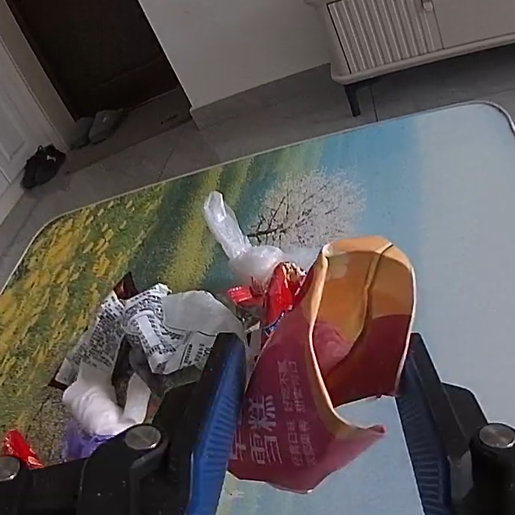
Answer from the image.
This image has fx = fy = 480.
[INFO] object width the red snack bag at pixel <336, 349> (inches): 1.3
